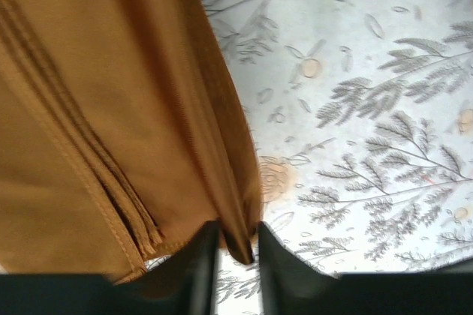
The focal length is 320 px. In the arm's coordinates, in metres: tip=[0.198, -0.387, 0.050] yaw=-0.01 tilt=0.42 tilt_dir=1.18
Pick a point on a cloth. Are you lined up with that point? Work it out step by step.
Cloth: pixel (88, 151)
Going straight down, the gripper lands at: (231, 207)
Gap right in the picture ≈ -0.067 m
Gap up in the picture ≈ 0.028 m
Picture right, in the arm's axes = (cos(yaw), sin(yaw)) = (cos(-0.01), sin(-0.01)) = (1.000, -0.010)
Picture up, in the arm's axes = (-sin(yaw), cos(yaw)) = (0.010, 1.000)
Move = gap right · picture right + gap up · picture up = -0.067 · (1.000, -0.010) + 0.028 · (0.010, 1.000) = (-0.067, 0.029) m
New position = tip + move = (0.198, -0.387) + (-0.067, 0.029) = (0.131, -0.358) m
Distance to move = √((-0.067)² + 0.029²) = 0.073 m
Lined up (within 0.02 m)? 0.073 ≥ 0.02, so no
